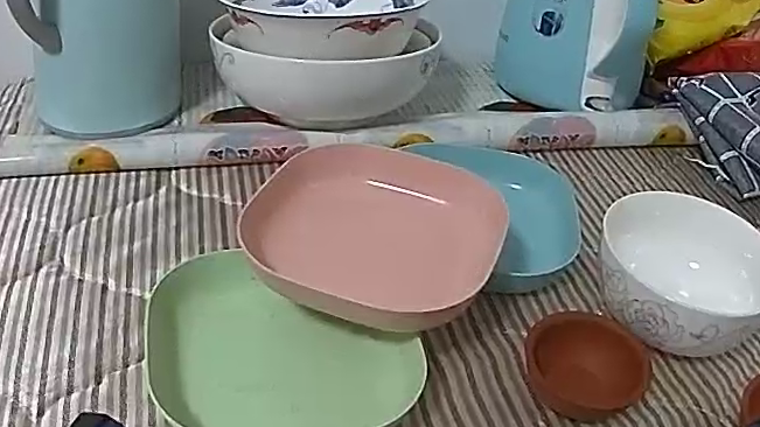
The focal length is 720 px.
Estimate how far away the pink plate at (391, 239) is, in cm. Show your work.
True size ≈ 14.4 cm
Edge pixels: (255, 195), (489, 273)
Size in the image = √((489 - 255)² + (273 - 195)²) = 247 px
Depth = focal length · true size / size in the image = 720 · 14.4 / 247 = 42.0 cm
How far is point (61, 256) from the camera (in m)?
0.422
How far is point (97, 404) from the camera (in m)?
0.337
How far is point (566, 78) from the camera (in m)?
0.635
